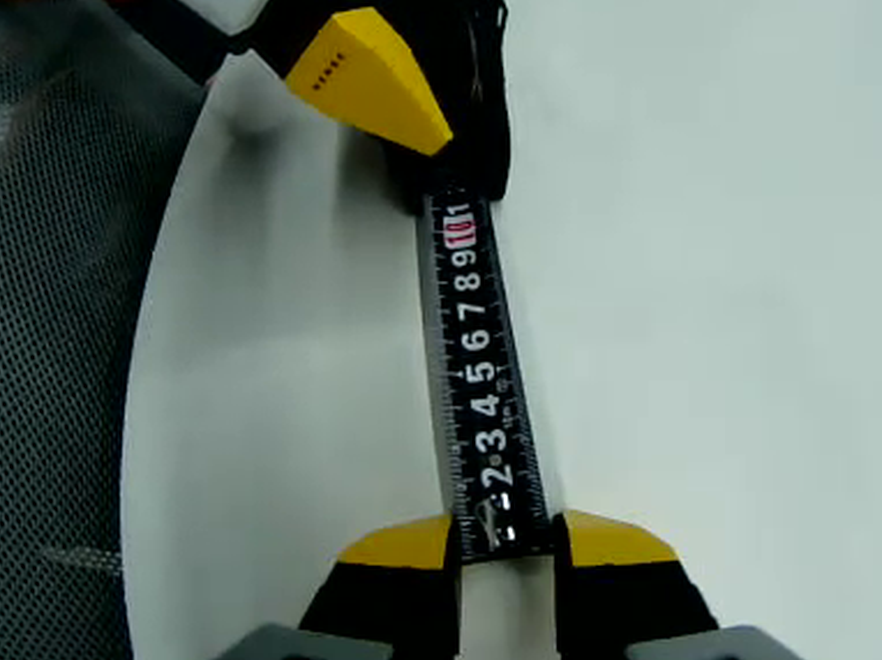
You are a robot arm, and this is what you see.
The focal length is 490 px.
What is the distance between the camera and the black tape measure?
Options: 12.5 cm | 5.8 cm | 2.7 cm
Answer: 12.5 cm
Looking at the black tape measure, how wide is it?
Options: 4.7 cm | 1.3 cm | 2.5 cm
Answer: 2.5 cm
